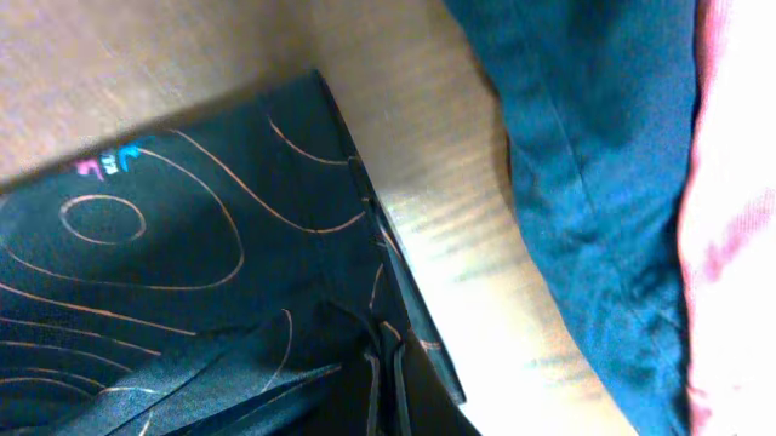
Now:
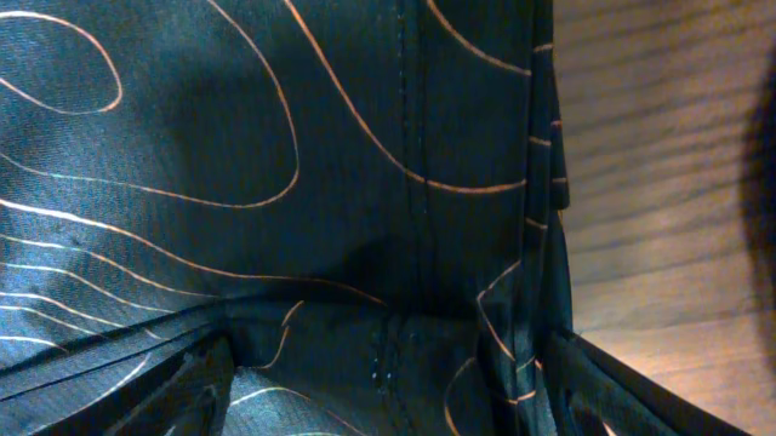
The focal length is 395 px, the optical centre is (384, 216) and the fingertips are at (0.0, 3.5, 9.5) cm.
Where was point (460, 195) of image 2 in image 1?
[336, 232]
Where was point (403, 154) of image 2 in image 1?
[300, 221]
